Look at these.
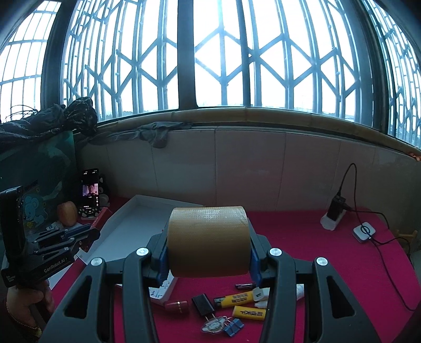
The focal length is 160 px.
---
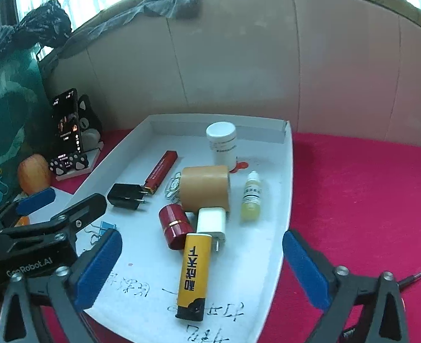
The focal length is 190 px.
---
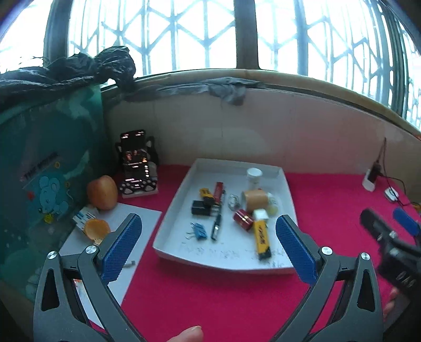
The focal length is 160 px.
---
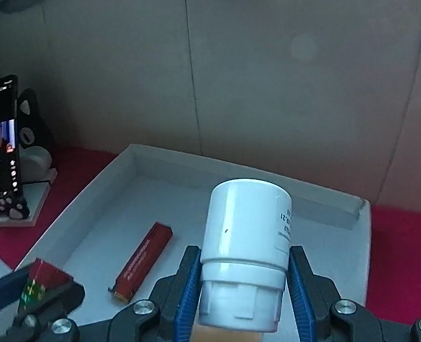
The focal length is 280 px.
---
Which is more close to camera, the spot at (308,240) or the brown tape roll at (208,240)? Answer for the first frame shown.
The brown tape roll at (208,240), by the look of it.

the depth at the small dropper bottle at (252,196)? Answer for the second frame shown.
It's roughly 7.8 in from the lens.

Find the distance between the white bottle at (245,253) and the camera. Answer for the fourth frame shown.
Approximately 3.8 in.

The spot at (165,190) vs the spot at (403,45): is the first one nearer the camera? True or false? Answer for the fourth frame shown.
false

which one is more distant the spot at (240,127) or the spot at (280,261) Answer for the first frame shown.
The spot at (240,127) is the more distant one.

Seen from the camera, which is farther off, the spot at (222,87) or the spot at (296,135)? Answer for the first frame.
The spot at (222,87) is further away.

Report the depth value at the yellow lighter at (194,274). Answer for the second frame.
The yellow lighter at (194,274) sits about 5.6 in away.

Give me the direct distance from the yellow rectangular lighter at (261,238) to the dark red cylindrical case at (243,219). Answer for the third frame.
About 2.2 in, straight-line.

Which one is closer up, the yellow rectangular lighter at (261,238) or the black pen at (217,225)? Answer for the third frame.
The nearer one is the yellow rectangular lighter.

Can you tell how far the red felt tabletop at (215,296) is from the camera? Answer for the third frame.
8.0 in, roughly.

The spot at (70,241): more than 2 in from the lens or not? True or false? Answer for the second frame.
true

